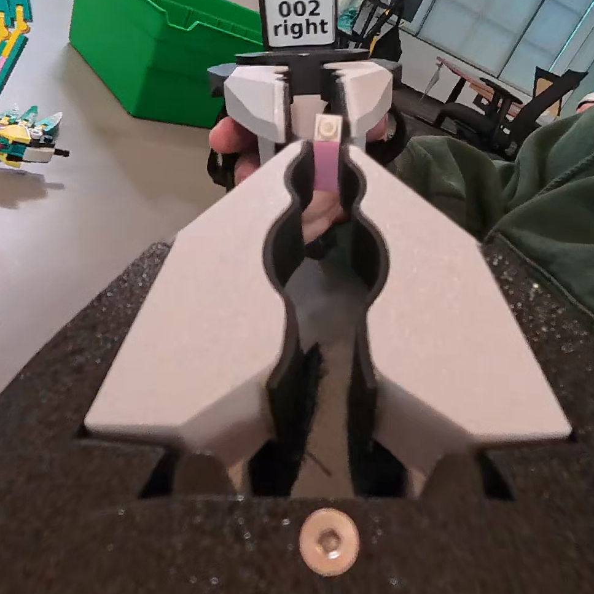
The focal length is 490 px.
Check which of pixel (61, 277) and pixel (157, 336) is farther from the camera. Pixel (61, 277).
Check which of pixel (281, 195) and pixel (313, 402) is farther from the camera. Pixel (313, 402).
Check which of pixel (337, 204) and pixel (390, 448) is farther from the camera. Pixel (337, 204).
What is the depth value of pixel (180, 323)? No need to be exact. 3 in.
